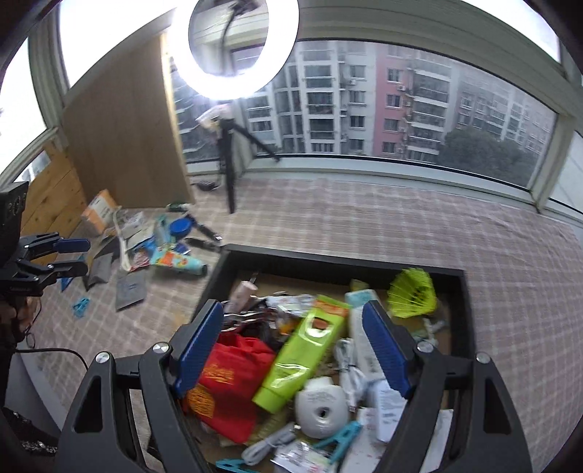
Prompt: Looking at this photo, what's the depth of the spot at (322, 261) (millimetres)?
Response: 289 millimetres

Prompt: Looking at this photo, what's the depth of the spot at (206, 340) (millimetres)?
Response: 85 millimetres

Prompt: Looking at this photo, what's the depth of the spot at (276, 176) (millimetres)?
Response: 516 millimetres

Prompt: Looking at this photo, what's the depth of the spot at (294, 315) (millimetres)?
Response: 260 millimetres

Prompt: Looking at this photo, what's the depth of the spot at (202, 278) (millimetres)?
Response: 349 millimetres

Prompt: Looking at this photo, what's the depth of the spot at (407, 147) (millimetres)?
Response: 444 millimetres

